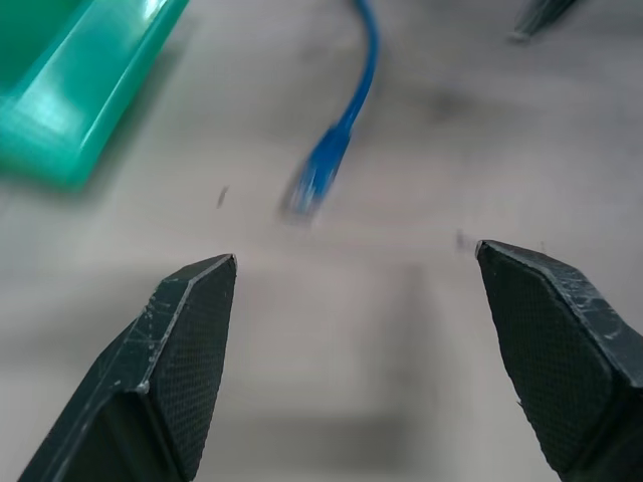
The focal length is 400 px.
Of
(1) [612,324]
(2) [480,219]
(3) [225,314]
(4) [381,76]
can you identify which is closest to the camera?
(1) [612,324]

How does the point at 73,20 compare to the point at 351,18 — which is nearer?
the point at 73,20

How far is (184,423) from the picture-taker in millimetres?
66

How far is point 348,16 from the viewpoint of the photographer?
0.180 metres

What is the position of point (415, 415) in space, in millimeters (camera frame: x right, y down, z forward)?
(24, 45, 102)

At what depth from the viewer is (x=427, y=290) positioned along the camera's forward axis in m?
0.119

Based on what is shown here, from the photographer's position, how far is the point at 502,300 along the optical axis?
0.088 meters

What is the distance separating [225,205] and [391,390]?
0.080 m

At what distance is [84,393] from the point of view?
0.057 meters

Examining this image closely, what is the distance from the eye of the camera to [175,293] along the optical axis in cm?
7.1

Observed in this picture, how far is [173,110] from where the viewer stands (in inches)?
6.27

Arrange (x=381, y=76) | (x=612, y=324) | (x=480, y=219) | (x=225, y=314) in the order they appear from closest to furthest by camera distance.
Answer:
(x=612, y=324) → (x=225, y=314) → (x=480, y=219) → (x=381, y=76)

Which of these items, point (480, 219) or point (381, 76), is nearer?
point (480, 219)

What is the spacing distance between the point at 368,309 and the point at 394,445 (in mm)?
36

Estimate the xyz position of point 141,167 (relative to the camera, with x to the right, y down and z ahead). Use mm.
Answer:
(-67, -28, 147)

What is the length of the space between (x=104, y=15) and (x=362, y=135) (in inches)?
4.03

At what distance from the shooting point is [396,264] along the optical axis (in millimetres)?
124

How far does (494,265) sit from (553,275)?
0.061 feet

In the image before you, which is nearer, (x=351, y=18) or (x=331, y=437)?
(x=331, y=437)

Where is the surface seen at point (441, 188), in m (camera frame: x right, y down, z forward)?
(0.041, -0.018, 0.136)

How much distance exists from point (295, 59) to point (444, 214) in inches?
3.70

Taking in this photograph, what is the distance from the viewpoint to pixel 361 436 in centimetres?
10.0
